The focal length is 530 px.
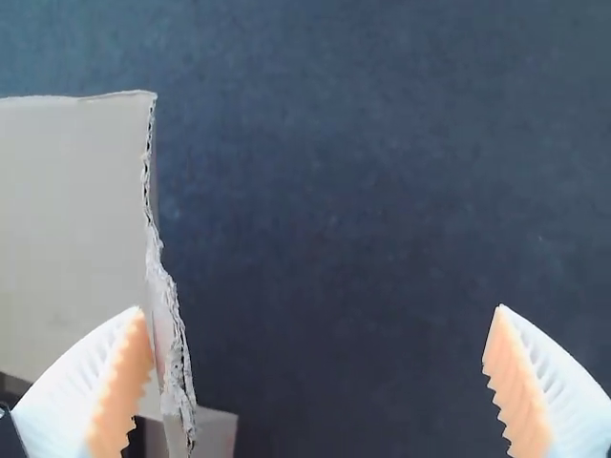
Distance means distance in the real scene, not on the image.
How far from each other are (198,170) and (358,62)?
0.127 m

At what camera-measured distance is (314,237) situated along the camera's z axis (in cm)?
30.1

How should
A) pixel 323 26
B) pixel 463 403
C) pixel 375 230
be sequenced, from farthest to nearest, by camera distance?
1. pixel 323 26
2. pixel 375 230
3. pixel 463 403

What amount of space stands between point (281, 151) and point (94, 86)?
15.8cm

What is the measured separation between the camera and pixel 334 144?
31.7cm

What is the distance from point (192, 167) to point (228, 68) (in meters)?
0.077

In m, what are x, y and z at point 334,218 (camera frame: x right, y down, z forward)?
(0.012, -0.013, 0.303)

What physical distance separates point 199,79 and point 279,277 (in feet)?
0.491

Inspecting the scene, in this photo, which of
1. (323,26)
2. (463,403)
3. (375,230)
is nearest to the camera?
(463,403)

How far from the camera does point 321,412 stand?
10.74 inches

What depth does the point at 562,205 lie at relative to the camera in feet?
0.969

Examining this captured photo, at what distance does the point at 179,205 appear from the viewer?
1.025 ft

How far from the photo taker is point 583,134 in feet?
1.011

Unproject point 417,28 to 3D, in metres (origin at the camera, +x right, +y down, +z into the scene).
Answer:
(0.074, -0.151, 0.339)

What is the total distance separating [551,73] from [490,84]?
0.175 feet

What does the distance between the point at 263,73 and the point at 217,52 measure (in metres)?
0.041

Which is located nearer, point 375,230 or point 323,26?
point 375,230

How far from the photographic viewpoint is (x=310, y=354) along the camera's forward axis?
28.2cm

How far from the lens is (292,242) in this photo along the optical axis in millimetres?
301

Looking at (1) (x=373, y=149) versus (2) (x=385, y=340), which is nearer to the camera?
(2) (x=385, y=340)

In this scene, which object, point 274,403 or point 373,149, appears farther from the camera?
point 373,149

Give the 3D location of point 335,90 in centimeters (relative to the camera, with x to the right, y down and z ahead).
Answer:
(1.5, -9.7, 32.8)

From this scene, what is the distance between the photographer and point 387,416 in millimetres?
270
